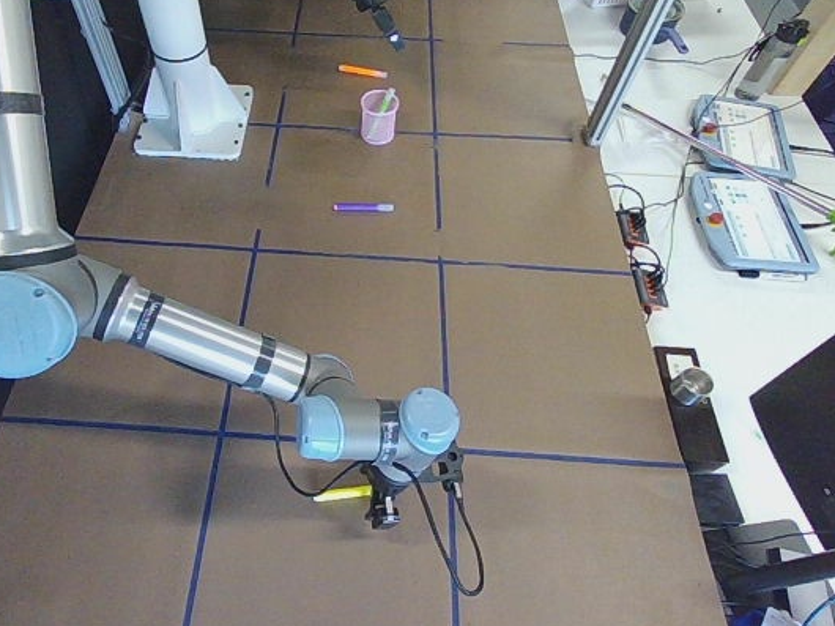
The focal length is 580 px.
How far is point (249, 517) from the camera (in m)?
0.943
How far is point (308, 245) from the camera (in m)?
1.262
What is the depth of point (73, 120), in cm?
143.9
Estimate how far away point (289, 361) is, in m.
0.805
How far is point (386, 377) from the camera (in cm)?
108.5
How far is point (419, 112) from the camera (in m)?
1.505
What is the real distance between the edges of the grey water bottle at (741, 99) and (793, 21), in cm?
22.6
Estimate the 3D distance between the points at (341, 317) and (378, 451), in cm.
46.9
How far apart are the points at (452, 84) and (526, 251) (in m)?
0.570
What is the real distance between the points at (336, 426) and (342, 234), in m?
0.643
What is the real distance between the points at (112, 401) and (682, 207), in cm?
140.2
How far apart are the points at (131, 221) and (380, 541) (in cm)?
84.3
